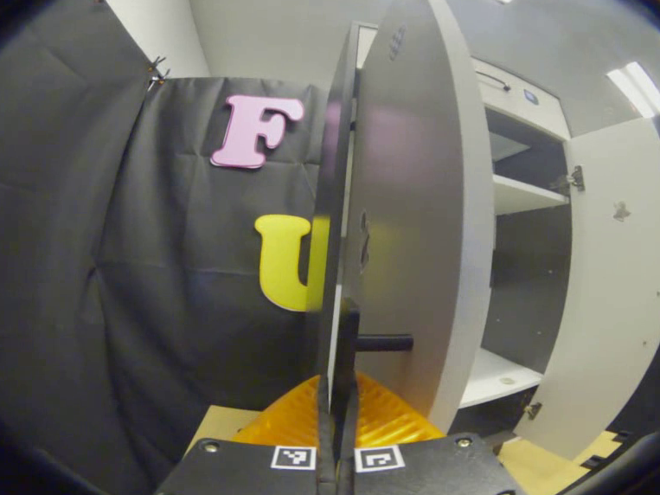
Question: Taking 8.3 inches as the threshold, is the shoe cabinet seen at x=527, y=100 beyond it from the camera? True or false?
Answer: True

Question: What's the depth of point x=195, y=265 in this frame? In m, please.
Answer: 0.739 metres

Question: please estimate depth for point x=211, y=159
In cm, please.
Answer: 77.9 centimetres

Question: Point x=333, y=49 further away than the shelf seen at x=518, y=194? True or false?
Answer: True

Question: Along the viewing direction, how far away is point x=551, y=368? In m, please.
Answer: 0.421 metres

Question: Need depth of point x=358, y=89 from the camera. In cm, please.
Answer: 34.5 centimetres

